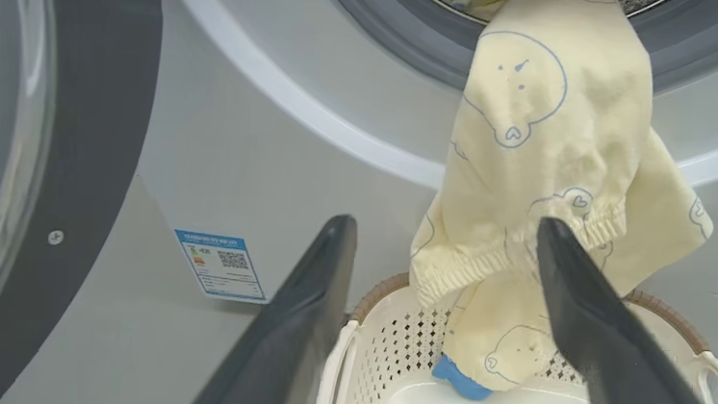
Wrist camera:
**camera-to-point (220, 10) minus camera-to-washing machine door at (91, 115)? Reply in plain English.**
Point (220, 10) is farther from the camera than the washing machine door at (91, 115) by 2.3 inches.

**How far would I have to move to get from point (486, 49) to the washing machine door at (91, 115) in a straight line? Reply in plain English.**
The straight-line distance between point (486, 49) and the washing machine door at (91, 115) is 8.4 inches.

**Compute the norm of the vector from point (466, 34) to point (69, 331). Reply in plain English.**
As the crow flies, point (466, 34) to point (69, 331) is 19.6 inches.

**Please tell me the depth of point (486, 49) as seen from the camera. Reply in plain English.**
Seen from the camera, point (486, 49) lies at a depth of 10.9 inches.

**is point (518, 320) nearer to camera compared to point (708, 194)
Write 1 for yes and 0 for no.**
0

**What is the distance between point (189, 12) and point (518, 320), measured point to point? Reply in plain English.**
distance from point (189, 12) to point (518, 320) is roughly 13.7 inches

